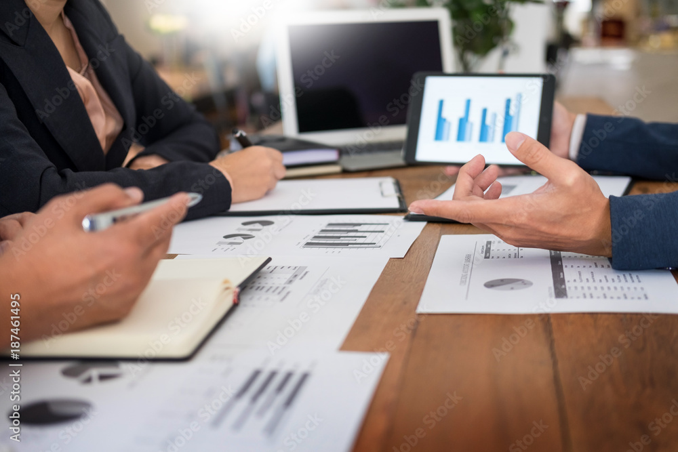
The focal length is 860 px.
Query: What's the camera's distance to the laptop @ (x=358, y=78)?
A) 2074 mm
B) 1432 mm
C) 3003 mm
D) 989 mm
Result: B)
Query: What's the depth to the clipboard @ (x=326, y=197)?
A) 2147 mm
B) 1143 mm
Result: B)
Query: Please report the distance between the lens and the paper with bar chart @ (x=297, y=235).
A) 296 mm
B) 657 mm
C) 978 mm
D) 441 mm
Result: C)
Query: Estimate the distance that separates the laptop @ (x=358, y=78) and the clipboard @ (x=326, y=197).
A) 737 mm
B) 360 mm
Result: B)
